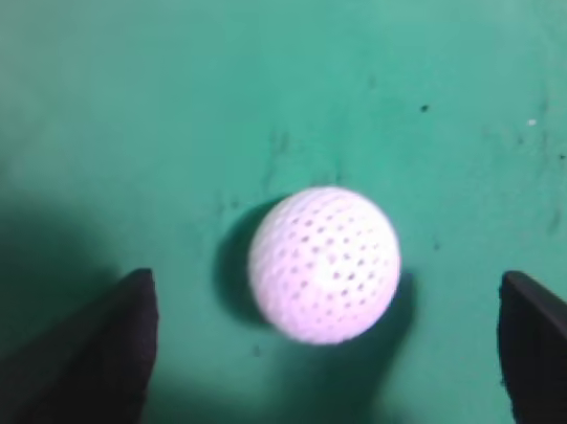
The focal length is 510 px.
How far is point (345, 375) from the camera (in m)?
0.175
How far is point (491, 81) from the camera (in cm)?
15.2
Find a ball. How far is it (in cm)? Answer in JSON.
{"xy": [324, 263], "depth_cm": 12.9}
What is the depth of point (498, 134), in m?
0.155
